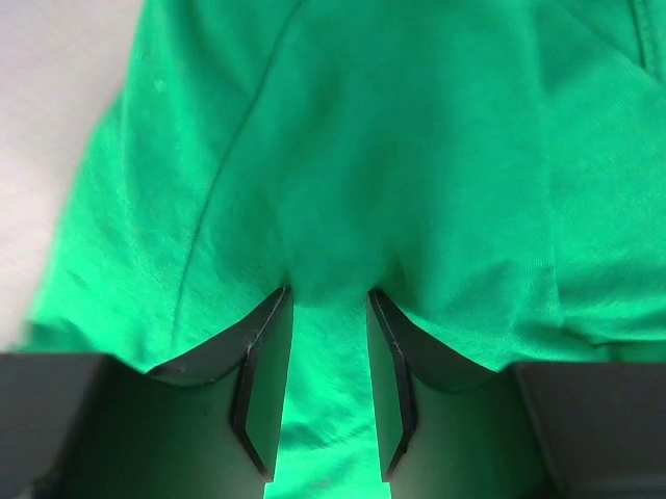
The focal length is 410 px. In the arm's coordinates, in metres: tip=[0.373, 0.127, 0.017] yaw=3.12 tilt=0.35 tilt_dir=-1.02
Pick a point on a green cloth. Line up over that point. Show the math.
Green cloth: pixel (456, 156)
Spot straight below the gripper: (326, 298)
Gap right in the picture: about 0.038 m
Gap up in the picture: about 0.056 m
Picture right, in the arm's axes = (cos(yaw), sin(yaw)) = (cos(3.12), sin(3.12)) = (-1.000, 0.022)
Picture up, in the arm's axes = (-sin(yaw), cos(yaw)) = (-0.022, -1.000)
Move = gap right * picture right + gap up * picture up = 0.038 * (-1.000, 0.022) + 0.056 * (-0.022, -1.000) = (-0.039, -0.055) m
Target = tip + move = (0.373, 0.127) + (-0.039, -0.055) = (0.334, 0.072) m
Length of the move = sqrt((-0.039)^2 + (-0.055)^2) = 0.067 m
Already lined up (within 0.02 m)? 0.067 >= 0.02, so no
